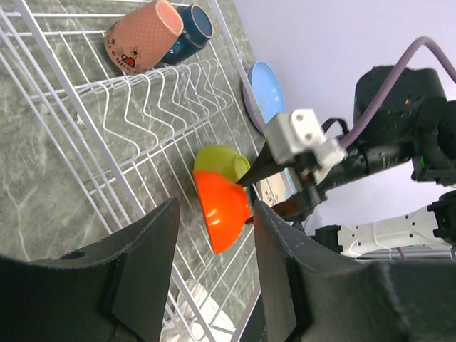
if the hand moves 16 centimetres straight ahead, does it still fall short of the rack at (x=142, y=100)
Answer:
Yes.
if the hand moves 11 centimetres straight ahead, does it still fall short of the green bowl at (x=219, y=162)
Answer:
Yes.
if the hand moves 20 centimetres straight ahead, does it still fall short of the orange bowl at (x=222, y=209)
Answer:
No.
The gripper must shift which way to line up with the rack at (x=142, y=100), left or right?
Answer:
Left.
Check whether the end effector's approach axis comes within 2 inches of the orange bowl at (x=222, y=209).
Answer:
No.
